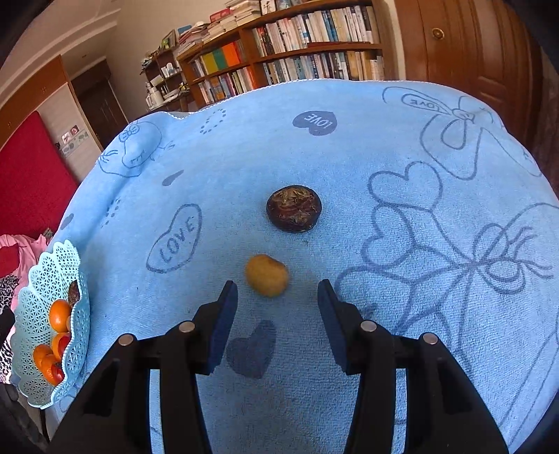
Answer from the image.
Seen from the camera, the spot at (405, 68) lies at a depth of 749 mm.
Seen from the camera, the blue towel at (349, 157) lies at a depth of 200 mm.
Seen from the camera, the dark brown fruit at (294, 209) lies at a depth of 154 mm.
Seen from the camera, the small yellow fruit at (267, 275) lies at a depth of 126 mm.
